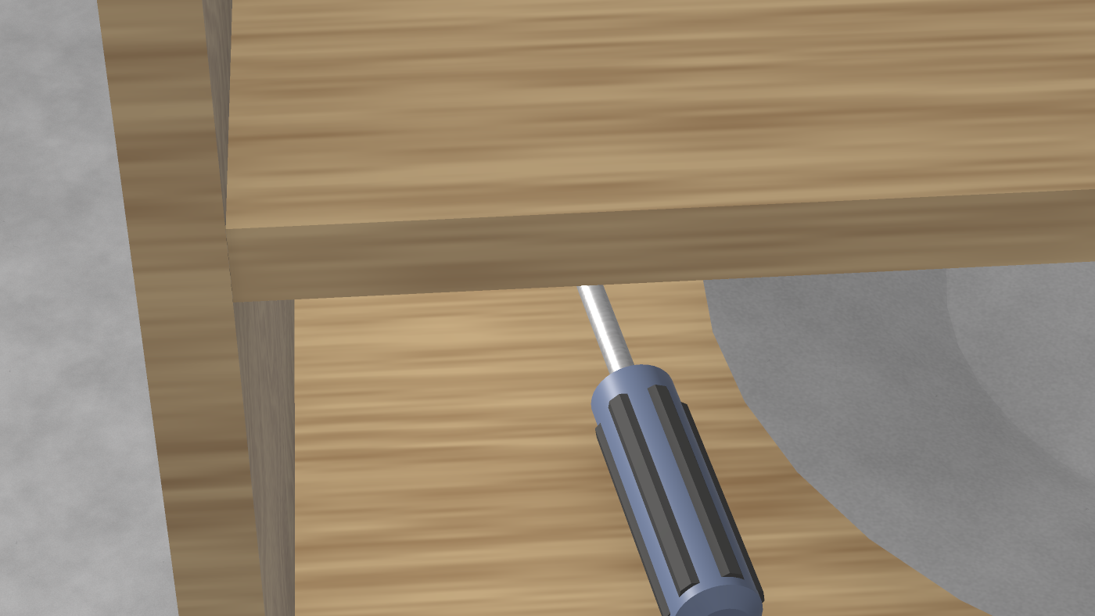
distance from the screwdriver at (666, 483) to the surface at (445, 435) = 0.06 m
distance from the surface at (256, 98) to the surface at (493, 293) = 0.20 m
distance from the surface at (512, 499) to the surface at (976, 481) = 0.09 m
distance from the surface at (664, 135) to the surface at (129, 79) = 0.08 m
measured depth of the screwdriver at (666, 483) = 0.50 m
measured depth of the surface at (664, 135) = 0.37 m
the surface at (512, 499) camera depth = 0.52 m
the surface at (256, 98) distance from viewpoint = 0.37 m
